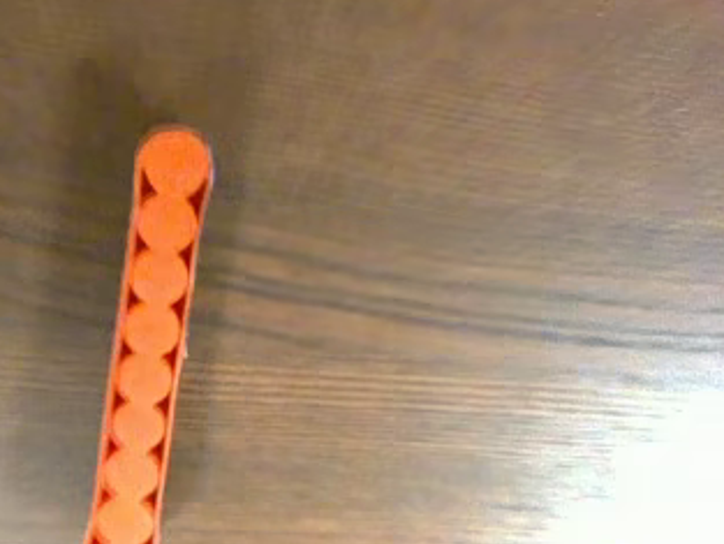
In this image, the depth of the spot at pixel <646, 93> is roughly 199 mm.
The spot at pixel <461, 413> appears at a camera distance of 213 mm.
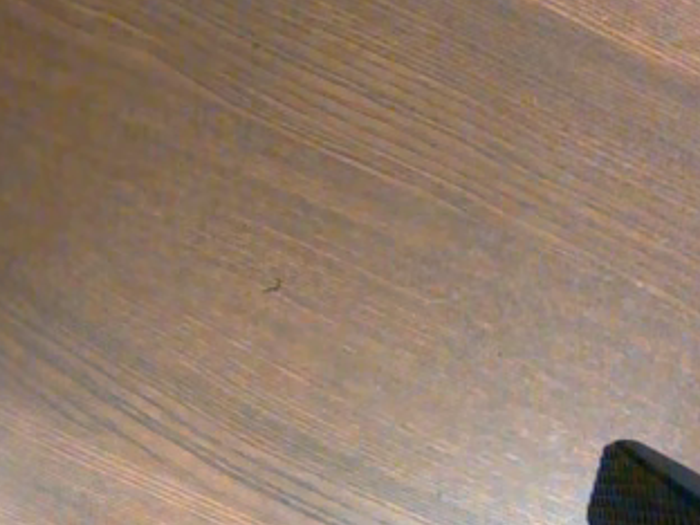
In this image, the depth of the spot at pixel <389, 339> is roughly 356 mm.
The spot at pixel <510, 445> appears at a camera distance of 366 mm.
